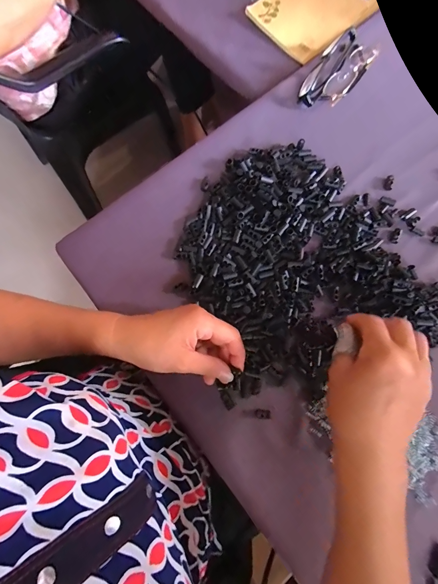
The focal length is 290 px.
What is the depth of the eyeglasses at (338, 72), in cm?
41.7
